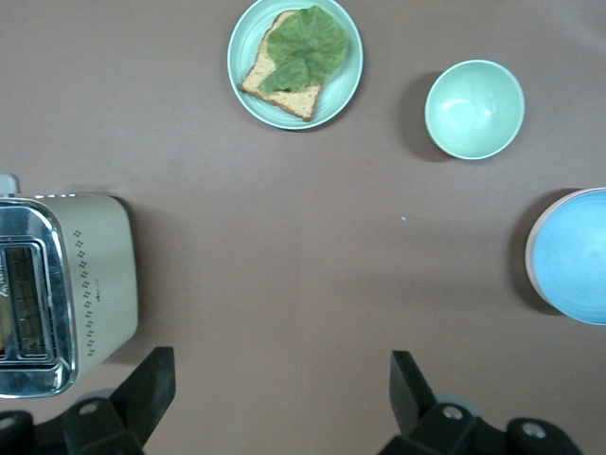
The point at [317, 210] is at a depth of 581 mm.
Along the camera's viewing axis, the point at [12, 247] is 435 mm out.
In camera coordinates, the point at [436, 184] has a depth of 569 mm.
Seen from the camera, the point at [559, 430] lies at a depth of 96 mm.
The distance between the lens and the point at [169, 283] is 606 mm.
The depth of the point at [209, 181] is 583 mm.
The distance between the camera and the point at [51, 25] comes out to 565 mm.
